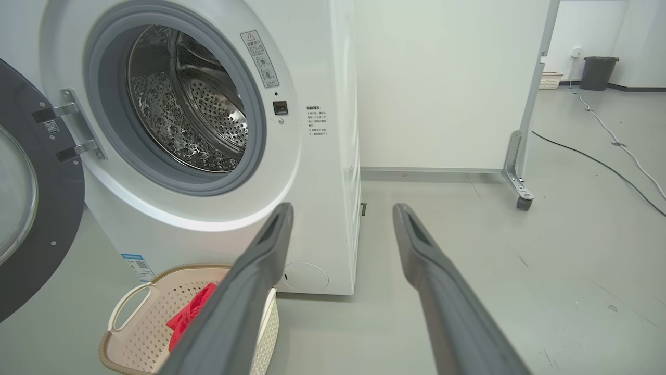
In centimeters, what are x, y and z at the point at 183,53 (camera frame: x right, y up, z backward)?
(-42.0, 43.0, -71.0)

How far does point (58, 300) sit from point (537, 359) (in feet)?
3.833

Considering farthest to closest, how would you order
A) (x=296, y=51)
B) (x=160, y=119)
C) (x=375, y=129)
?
(x=375, y=129) > (x=160, y=119) > (x=296, y=51)

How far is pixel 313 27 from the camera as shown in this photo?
31.4 centimetres

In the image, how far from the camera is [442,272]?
0.077m

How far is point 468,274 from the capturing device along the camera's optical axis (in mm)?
647

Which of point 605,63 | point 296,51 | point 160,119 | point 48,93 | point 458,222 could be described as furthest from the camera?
point 605,63

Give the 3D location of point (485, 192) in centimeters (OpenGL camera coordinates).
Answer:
(58.3, 5.1, -95.7)

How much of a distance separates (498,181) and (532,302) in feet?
1.947

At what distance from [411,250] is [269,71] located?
364mm

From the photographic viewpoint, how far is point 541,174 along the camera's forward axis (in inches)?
40.60

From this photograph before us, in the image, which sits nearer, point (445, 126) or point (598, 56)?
point (445, 126)

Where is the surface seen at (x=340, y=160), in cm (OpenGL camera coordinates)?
(1.3, 7.3, -40.5)

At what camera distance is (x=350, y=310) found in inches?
23.13

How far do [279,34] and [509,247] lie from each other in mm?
770

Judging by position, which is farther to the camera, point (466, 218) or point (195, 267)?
point (466, 218)

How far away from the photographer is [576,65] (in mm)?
2395

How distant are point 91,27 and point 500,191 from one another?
3.882ft

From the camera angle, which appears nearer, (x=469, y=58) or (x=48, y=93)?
(x=48, y=93)

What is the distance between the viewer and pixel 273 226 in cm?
9.8

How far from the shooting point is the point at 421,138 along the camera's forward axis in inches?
36.33

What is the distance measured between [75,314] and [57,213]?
40.4 cm

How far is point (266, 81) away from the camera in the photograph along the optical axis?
372 millimetres
